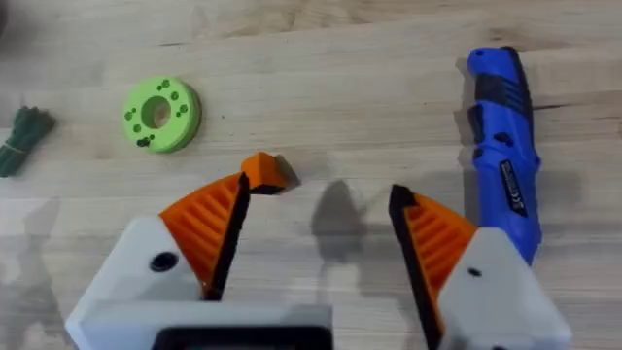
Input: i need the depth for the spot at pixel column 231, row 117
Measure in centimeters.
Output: approx. 40.2 centimeters
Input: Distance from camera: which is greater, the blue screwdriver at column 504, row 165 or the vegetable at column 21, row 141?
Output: the vegetable
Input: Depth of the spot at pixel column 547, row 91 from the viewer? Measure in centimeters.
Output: approx. 34.2 centimeters
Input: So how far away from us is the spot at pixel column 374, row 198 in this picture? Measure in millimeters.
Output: approx. 364 millimeters
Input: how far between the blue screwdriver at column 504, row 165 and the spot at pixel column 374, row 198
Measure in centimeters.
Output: approx. 12.2 centimeters
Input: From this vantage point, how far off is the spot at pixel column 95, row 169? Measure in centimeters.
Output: approx. 42.9 centimeters
